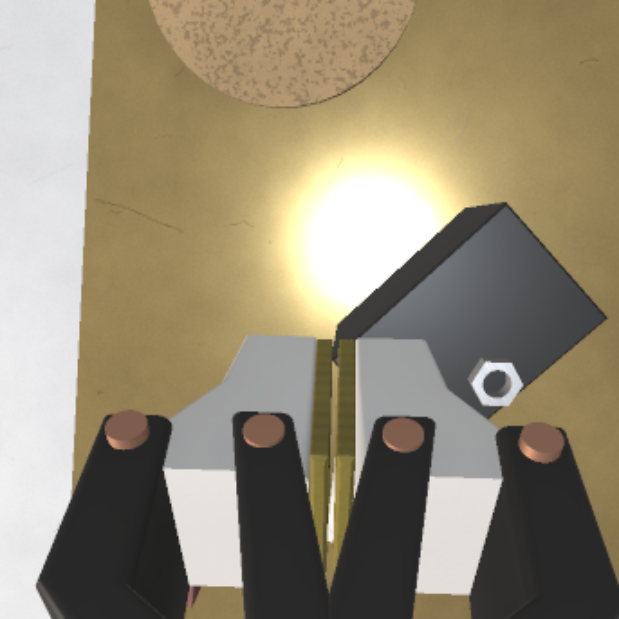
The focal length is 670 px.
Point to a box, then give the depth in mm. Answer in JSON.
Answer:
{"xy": [479, 302], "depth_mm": 194}

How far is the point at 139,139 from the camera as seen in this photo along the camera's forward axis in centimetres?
26.8

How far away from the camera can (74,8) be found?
0.869ft

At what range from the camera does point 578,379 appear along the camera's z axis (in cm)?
26.8

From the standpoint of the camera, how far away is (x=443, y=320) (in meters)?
0.195

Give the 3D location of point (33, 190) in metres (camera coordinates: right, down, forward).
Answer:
(-0.112, -0.048, 0.275)

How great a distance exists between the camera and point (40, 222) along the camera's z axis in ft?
0.907

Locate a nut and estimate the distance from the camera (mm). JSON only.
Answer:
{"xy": [495, 396], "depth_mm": 193}

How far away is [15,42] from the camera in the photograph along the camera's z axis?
0.880 feet

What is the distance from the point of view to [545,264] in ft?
0.628

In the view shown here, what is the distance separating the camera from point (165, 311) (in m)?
0.276
